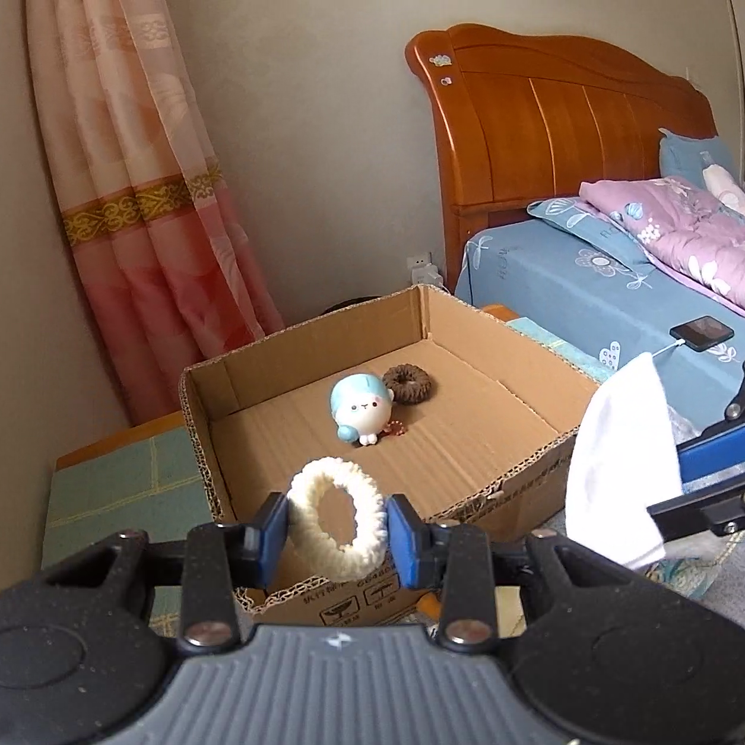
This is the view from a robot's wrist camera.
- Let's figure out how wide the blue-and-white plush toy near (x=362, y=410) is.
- About 46 millimetres across.
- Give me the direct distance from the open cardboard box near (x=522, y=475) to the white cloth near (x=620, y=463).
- About 92 millimetres.
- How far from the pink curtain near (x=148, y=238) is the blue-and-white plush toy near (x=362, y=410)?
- Around 561 millimetres.
